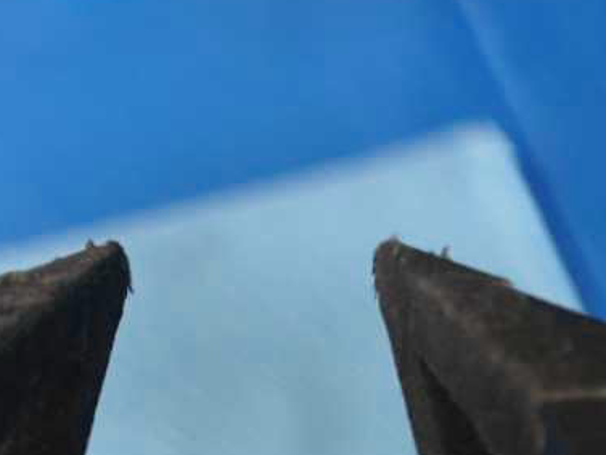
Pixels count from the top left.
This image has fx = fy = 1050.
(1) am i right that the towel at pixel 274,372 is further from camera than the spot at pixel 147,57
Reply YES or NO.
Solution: NO
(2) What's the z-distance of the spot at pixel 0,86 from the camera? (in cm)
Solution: Approximately 46.6 cm
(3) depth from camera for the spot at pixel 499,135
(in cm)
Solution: Approximately 43.2 cm
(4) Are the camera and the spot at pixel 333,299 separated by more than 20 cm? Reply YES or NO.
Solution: YES
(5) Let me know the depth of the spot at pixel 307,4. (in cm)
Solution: Approximately 48.3 cm
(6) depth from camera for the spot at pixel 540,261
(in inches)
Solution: Approximately 15.5 in
